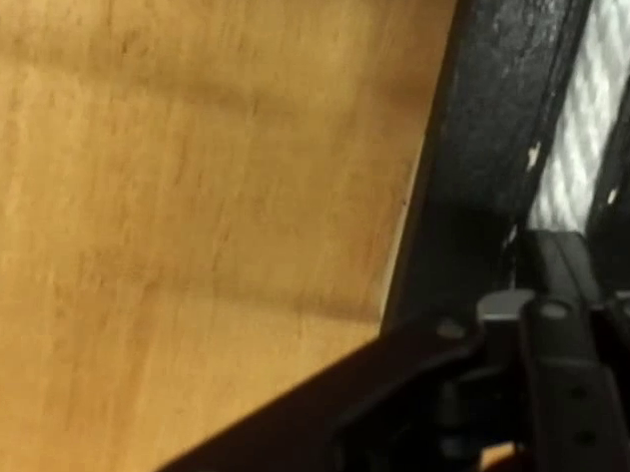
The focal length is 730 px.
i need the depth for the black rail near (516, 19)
15.2 centimetres

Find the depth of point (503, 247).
17.0 centimetres

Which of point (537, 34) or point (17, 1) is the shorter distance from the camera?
Point (537, 34)

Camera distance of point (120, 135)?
21.7 centimetres

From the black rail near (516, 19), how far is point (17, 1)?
13.1 centimetres

